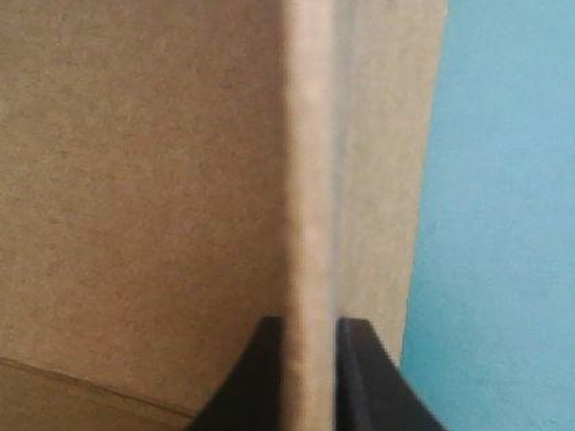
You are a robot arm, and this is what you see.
Input: The spot at pixel (234, 387) — depth?
Options: 23.0 cm | 9.4 cm | 14.7 cm | 6.0 cm
Output: 9.4 cm
Input: Along the viewing direction, how far away is the spot at pixel (527, 408)?
Options: 40.4 cm | 28.2 cm | 57.8 cm | 82.8 cm
Output: 28.2 cm
Input: Need depth of the spot at pixel (434, 327) from the camera.
Options: 29.0 cm | 19.3 cm
Output: 29.0 cm
Input: Has the spot at pixel (509, 290) got more than 19 cm of space between it and the camera?
Options: Yes | No
Output: Yes
Input: What's the distance from my viewpoint to the spot at pixel (456, 96)?
Options: 19.4 cm | 12.6 cm | 46.2 cm | 30.0 cm
Output: 30.0 cm
Input: What distance separates the spot at pixel (572, 267) from the camera?
Options: 9.0 cm | 16.0 cm | 28.6 cm
Output: 28.6 cm
Input: How far is the spot at pixel (444, 208) from me, looking through this camera?
Options: 10.6 cm | 17.7 cm | 29.5 cm | 49.1 cm
Output: 29.5 cm
